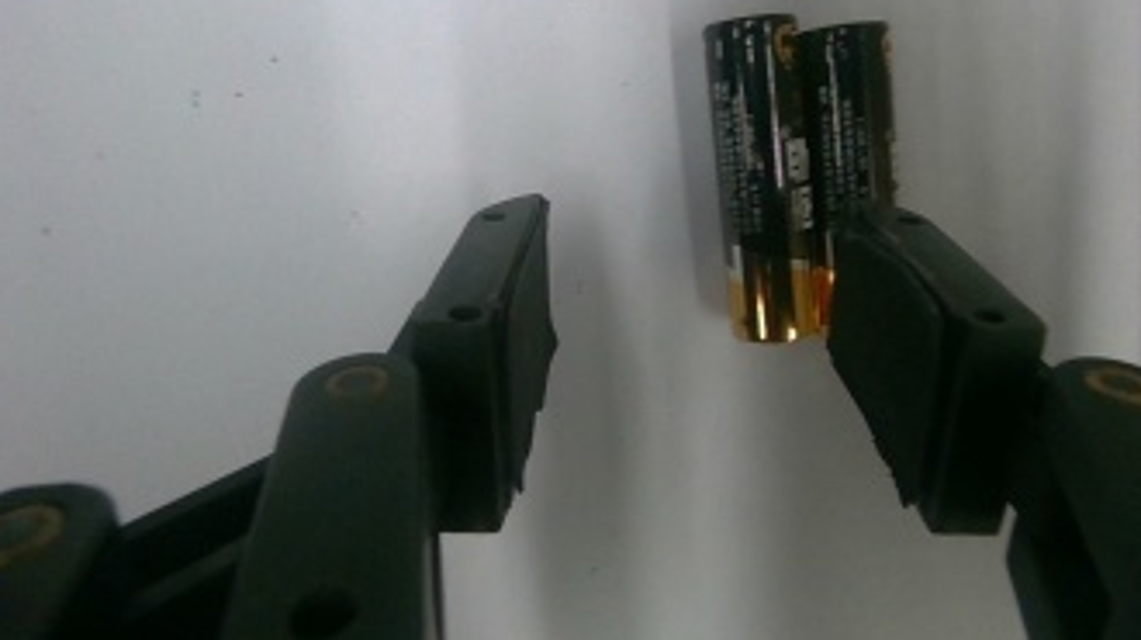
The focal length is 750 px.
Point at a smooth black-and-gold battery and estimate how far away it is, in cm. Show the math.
Location: (758, 112)
Edge pixels: (750, 20), (779, 340)
Size in the image = √((779 − 750)² + (340 − 20)²) = 321 px
True size ≈ 4.8 cm
Distance from the camera = focal length × true size ÷ size in the image = 750 × 4.8 ÷ 321 = 11.2 cm
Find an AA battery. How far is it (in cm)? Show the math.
Location: (845, 50)
Edge pixels: (815, 176), (895, 172)
Size in the image = √((895 − 815)² + (176 − 172)²) = 80 px
True size ≈ 1.2 cm
Distance from the camera = focal length × true size ÷ size in the image = 750 × 1.2 ÷ 80 = 11.2 cm
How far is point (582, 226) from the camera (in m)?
0.122
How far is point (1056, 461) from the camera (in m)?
0.063
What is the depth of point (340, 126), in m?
0.115
